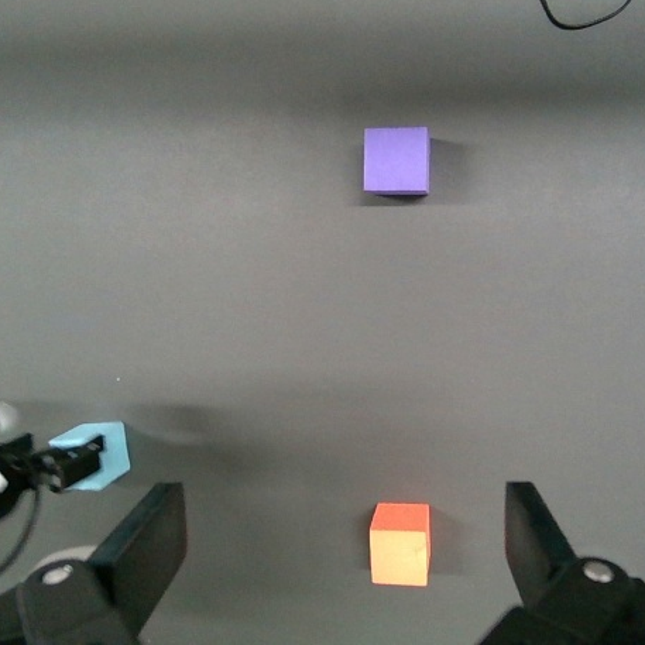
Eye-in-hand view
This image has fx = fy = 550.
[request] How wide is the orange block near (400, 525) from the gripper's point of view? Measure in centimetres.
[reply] 6.3 cm
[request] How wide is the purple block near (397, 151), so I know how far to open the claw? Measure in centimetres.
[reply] 6.1 cm
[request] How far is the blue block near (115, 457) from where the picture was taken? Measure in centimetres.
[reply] 65.5 cm
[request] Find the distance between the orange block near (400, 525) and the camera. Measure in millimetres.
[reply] 589 mm
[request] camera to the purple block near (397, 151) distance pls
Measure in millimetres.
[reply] 519 mm
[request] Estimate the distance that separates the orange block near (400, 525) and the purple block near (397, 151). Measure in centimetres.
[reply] 39.1 cm
